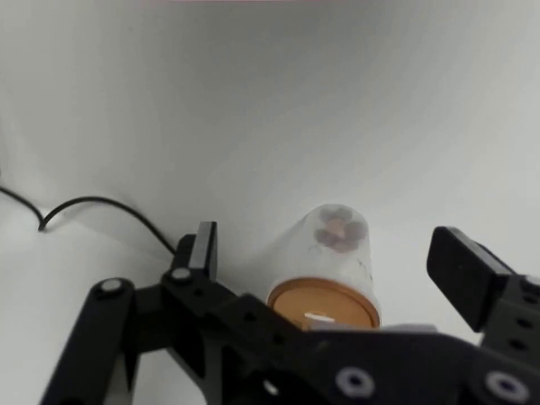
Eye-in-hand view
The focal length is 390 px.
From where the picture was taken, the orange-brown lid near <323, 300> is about 36.4 cm away.
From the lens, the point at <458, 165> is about 40.0 cm away.
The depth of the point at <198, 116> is 42.7 cm.
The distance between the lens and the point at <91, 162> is 49.7 cm.
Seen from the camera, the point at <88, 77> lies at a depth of 42.9 cm.
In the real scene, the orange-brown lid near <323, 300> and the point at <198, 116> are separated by 23.7 cm, point to point.
